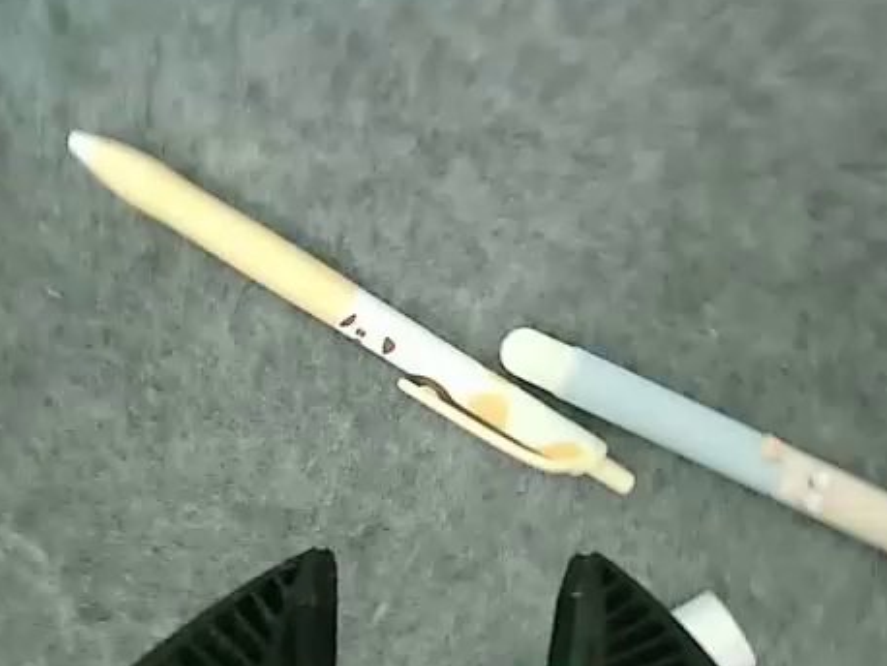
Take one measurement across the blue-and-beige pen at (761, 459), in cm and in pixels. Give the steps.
True size ≈ 1.3 cm
Edge pixels: (749, 487), (773, 436)
Apparent size = √((773 − 749)² + (487 − 436)²) = 56 px
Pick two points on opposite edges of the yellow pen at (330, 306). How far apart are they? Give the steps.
True size ≈ 14.8 cm
Edge pixels: (68, 140), (624, 492)
Apparent size = √((624 − 68)² + (492 − 140)²) = 658 px
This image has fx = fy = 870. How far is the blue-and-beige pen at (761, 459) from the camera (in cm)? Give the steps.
Depth = focal length × true size / apparent size = 870 × 1.3 / 56 = 20.2 cm
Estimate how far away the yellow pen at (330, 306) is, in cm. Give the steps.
Depth = focal length × true size / apparent size = 870 × 14.8 / 658 = 19.6 cm
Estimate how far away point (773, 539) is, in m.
0.216
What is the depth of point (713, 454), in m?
0.202
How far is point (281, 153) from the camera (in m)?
0.195
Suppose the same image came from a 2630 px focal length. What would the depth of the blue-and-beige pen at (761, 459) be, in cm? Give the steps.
Depth = focal length × true size / apparent size = 2630 × 1.3 / 56 = 61.1 cm
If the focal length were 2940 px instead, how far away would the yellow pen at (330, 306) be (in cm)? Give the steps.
Depth = focal length × true size / apparent size = 2940 × 14.8 / 658 = 66.1 cm
